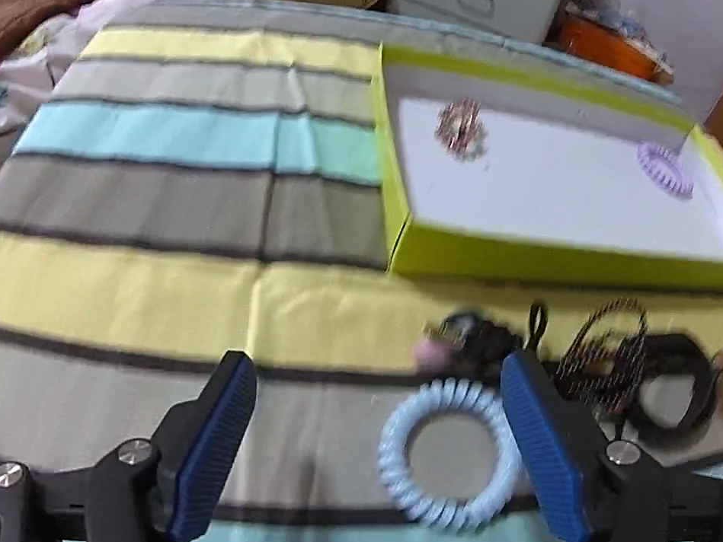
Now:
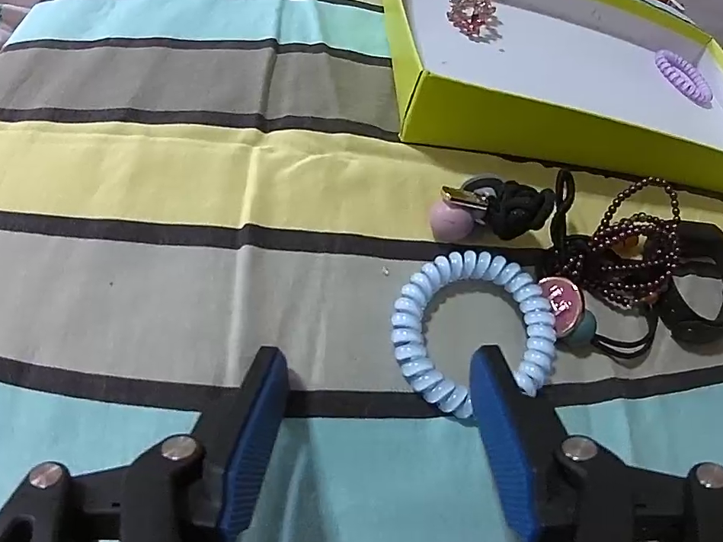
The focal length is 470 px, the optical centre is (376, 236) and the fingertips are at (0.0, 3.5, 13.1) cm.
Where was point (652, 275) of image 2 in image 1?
[619, 389]
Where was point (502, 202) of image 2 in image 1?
[478, 340]
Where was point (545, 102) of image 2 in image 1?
[521, 242]
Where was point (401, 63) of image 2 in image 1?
[390, 191]
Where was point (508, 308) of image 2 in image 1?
[482, 433]
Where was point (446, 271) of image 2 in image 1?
[428, 401]
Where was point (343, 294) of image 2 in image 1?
[337, 423]
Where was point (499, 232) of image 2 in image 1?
[476, 362]
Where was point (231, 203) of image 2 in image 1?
[236, 339]
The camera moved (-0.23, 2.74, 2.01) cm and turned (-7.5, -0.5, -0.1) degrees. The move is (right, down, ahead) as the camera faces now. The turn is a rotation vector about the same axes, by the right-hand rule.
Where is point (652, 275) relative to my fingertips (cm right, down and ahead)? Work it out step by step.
Match in image 1: (619, 389)
Lens distortion: too large to triangulate
Estimated depth ≈ 16.0 cm
Right of the camera ≈ 10.8 cm
Down from the camera ≈ 1.5 cm
Offset = (right, down, depth) - fingertips = (10.8, 1.5, 16.0) - (0.0, 3.5, 13.1) = (10.8, -2.0, 2.9) cm
Would closing now pinch that exact spot? no
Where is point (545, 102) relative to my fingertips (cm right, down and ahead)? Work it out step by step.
Match in image 1: (521, 242)
Lens distortion: too large to triangulate
Estimated depth ≈ 16.2 cm
Right of the camera ≈ 6.3 cm
Down from the camera ≈ -5.0 cm
Offset = (right, down, depth) - fingertips = (6.3, -5.0, 16.2) - (0.0, 3.5, 13.1) = (6.3, -8.5, 3.1) cm
Would closing now pinch that exact spot? no
